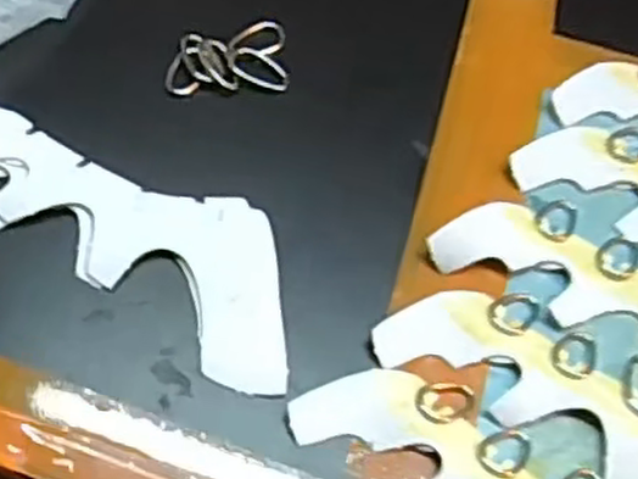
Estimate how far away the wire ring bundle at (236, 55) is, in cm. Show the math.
Edges: (164, 77), (289, 73)
Real size ≈ 6.7 cm
Size in pixels = √((289 - 164)² + (77 - 73)²) = 125 px
Focal length ≈ 890 px
Distance = focal length × real size / size in pixels = 890 × 6.7 / 125 = 47.7 cm
